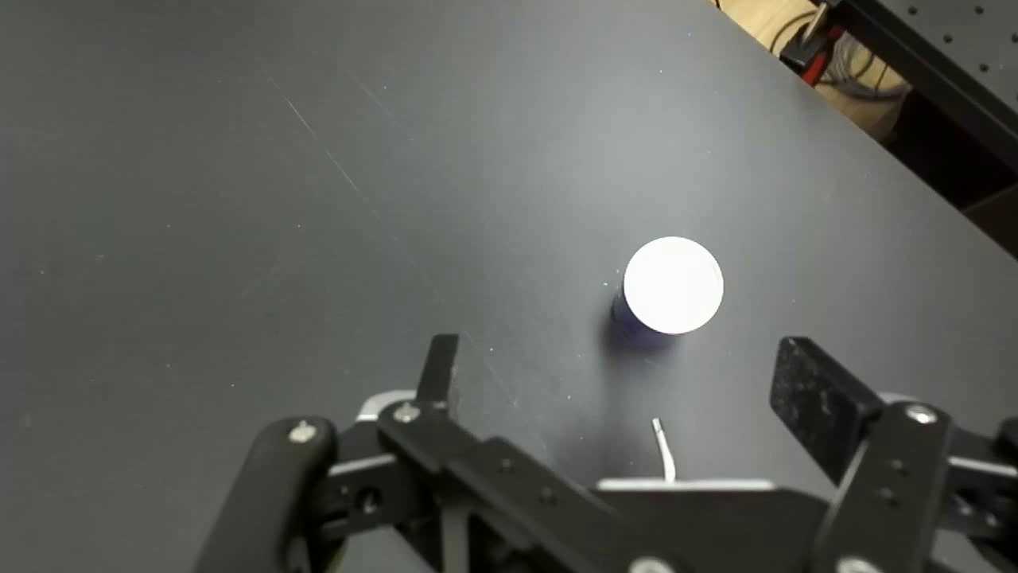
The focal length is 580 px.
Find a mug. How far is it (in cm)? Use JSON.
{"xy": [674, 284], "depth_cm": 31.5}
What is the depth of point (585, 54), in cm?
45.8
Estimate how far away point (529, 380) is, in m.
0.419
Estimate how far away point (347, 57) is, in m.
0.482
